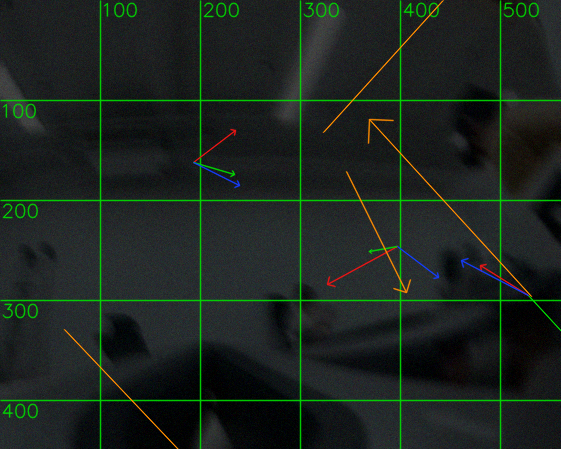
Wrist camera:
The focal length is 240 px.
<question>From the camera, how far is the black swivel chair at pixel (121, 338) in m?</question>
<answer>1.38</answer>
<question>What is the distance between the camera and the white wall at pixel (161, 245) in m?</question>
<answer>2.44</answer>
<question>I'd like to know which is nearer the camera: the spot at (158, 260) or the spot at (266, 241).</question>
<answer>spot at (158, 260)</answer>
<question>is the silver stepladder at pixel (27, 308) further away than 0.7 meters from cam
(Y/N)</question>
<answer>Y</answer>
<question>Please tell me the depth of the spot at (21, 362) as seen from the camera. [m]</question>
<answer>1.30</answer>
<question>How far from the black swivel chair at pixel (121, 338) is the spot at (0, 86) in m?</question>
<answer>2.18</answer>
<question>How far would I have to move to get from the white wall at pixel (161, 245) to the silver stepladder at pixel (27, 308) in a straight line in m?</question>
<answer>1.71</answer>
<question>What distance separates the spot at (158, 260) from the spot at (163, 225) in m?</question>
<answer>0.43</answer>
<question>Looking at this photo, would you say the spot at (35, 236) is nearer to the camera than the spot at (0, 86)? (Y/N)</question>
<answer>N</answer>
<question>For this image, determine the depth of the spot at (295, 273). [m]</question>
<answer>2.88</answer>
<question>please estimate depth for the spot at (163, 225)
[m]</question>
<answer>2.54</answer>
